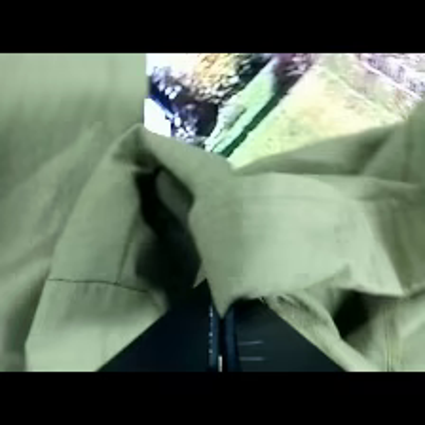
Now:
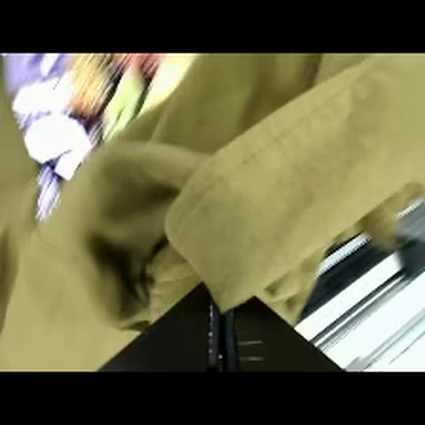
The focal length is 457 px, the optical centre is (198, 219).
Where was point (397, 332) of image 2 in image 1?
out of view
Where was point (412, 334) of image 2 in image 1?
out of view
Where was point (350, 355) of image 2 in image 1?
out of view
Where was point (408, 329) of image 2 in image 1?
out of view
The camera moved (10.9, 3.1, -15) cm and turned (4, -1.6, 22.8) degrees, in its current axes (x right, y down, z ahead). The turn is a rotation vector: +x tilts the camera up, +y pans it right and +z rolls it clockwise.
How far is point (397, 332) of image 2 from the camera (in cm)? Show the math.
In image 1: out of view, so can't triangulate
Estimated depth ≈ 55.1 cm
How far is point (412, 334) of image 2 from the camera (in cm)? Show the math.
In image 1: out of view, so can't triangulate
Estimated depth ≈ 56.2 cm
